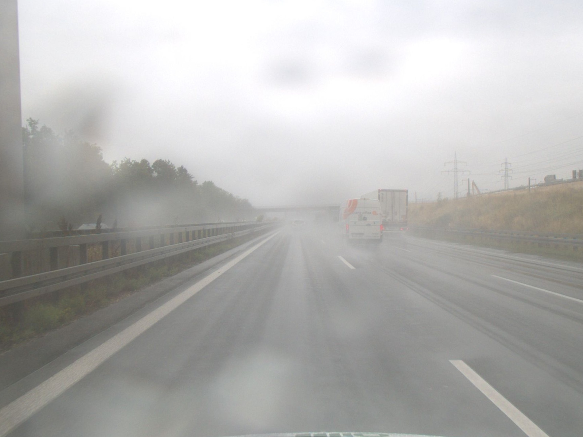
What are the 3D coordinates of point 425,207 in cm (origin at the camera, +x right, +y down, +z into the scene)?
(1138, -86, 4985)

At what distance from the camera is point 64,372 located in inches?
229

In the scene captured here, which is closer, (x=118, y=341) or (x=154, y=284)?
(x=118, y=341)

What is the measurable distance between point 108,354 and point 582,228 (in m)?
32.3

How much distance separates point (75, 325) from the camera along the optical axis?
848cm

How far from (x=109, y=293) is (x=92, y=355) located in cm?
457

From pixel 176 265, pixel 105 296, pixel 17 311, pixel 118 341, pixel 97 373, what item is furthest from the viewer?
pixel 176 265

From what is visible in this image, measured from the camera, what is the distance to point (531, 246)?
30.8 m

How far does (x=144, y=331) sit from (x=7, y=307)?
7.17 ft

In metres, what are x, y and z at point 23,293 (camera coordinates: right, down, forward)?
(-3.60, 0.96, 8.03)

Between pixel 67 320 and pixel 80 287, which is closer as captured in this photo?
pixel 67 320

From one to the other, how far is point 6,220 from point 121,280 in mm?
2482

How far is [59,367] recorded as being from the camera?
5915 mm

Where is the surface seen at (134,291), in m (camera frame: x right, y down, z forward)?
(-3.32, 1.48, 12.56)

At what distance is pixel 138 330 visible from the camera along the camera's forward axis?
810 centimetres

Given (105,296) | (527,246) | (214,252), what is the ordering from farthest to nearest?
(527,246), (214,252), (105,296)

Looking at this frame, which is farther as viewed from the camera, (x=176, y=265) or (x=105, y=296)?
(x=176, y=265)

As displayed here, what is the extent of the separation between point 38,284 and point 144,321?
154 cm

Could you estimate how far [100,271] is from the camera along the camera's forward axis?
11.2 meters

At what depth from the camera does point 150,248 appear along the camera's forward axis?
1933 cm

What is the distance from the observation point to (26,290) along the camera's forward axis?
27.1ft

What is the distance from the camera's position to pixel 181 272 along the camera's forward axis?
16727 mm

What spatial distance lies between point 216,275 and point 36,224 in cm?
546
